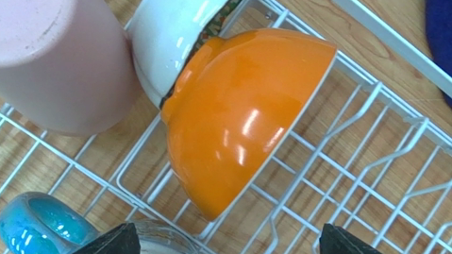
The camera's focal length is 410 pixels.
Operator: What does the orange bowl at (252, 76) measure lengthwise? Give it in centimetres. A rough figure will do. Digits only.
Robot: 9
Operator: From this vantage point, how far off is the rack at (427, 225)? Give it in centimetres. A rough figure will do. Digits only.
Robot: 36
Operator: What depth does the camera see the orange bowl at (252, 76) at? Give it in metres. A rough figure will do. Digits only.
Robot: 0.18
